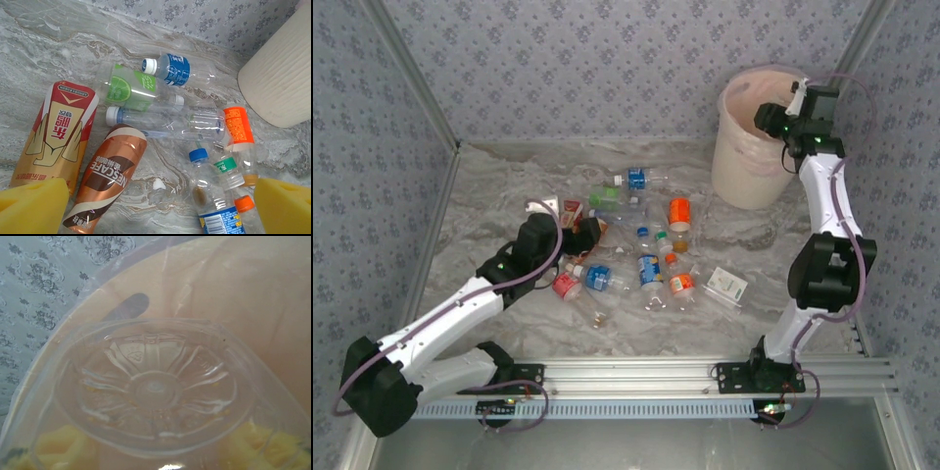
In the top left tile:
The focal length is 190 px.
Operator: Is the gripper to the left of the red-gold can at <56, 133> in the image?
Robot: No.
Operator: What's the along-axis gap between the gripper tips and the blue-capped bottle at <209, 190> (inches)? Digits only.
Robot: 5.8
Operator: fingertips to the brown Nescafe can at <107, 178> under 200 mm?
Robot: Yes.
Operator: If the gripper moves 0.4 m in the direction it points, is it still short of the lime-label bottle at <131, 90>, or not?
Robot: No.
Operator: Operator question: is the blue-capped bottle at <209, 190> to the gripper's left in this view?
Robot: No.
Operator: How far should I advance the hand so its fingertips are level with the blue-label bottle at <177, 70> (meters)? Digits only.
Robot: 0.308
